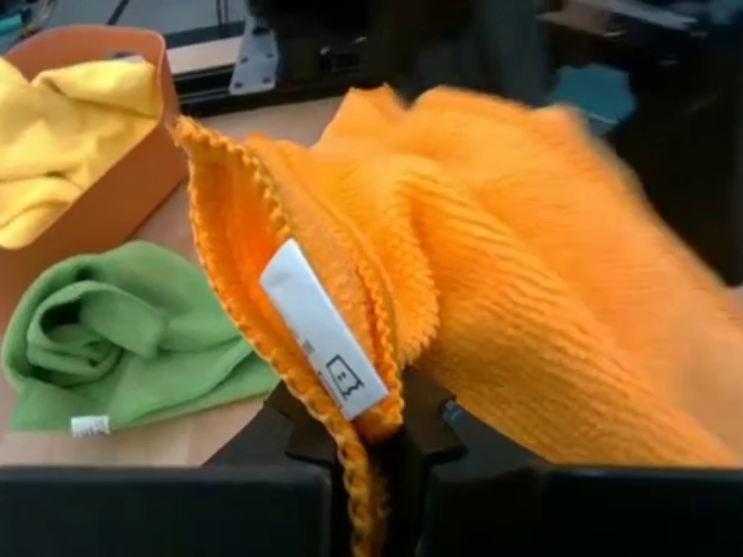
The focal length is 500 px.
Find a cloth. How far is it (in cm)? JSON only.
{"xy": [127, 350], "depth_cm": 35.0}
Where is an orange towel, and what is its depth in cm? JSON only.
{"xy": [513, 280], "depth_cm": 10.5}
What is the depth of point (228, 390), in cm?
32.0
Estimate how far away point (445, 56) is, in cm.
13.1
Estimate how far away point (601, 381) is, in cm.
10.3
